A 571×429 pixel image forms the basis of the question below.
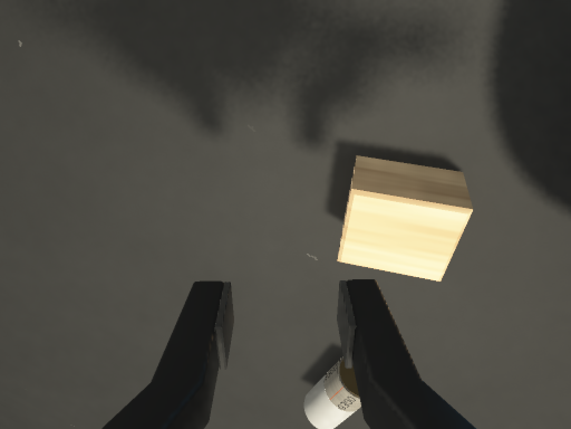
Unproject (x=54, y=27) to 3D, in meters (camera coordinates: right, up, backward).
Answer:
(-0.087, 0.070, -0.144)

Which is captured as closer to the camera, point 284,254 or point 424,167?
point 424,167

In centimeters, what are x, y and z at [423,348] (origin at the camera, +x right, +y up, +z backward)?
(7.5, -7.3, -20.9)

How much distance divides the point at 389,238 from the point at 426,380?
0.442 ft

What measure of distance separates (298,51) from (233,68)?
0.081ft

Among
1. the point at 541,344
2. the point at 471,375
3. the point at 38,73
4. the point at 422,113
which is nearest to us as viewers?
the point at 422,113

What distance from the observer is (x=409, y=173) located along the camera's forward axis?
0.139 meters

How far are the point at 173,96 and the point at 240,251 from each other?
3.22 inches

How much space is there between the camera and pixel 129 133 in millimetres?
166

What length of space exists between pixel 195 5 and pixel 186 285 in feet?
0.484

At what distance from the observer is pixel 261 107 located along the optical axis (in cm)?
14.5

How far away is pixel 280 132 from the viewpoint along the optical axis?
0.150m

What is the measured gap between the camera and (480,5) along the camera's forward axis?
111 millimetres

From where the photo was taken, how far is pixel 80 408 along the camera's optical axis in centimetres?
37.8

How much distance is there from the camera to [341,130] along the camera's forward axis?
0.144m

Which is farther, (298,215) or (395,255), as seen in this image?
(298,215)

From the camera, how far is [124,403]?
0.347 metres
